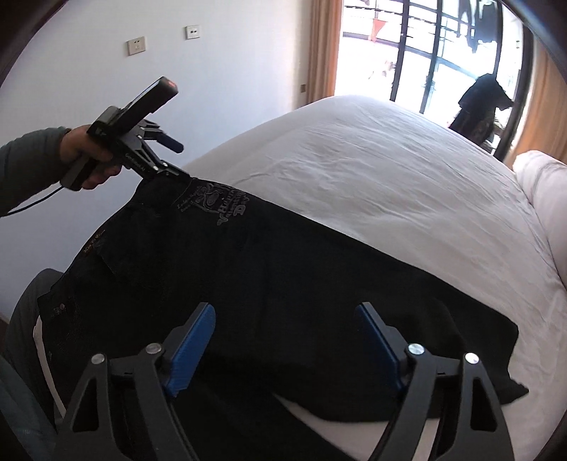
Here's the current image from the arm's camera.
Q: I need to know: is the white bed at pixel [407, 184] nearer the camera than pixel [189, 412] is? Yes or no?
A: no
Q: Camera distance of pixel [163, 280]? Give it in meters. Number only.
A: 0.231
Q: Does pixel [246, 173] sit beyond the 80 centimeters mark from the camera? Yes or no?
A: no
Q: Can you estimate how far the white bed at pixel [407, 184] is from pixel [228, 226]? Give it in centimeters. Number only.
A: 36.3
